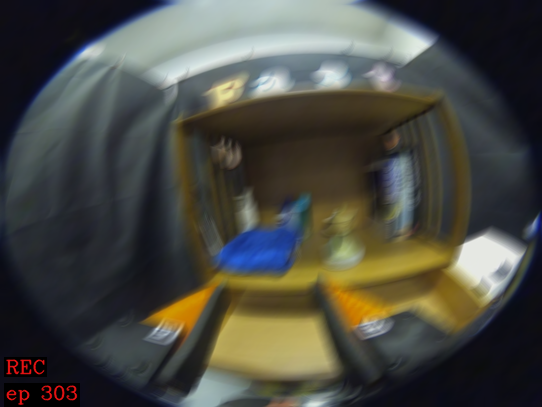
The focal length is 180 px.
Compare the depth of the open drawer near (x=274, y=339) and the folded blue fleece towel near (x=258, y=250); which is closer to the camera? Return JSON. {"result": "open drawer"}
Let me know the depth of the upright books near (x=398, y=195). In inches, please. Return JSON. {"result_in": 16.3}
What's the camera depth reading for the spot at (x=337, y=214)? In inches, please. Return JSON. {"result_in": 23.1}
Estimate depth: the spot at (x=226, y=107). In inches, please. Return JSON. {"result_in": 12.5}
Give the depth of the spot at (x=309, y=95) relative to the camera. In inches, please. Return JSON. {"result_in": 11.8}
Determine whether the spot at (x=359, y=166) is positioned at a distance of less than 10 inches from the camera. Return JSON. {"result": false}
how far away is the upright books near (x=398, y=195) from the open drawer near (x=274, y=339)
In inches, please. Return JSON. {"result_in": 19.3}
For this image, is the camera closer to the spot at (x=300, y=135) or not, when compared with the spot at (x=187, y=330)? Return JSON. {"result": false}
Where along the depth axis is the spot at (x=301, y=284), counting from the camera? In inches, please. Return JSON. {"result_in": 12.5}
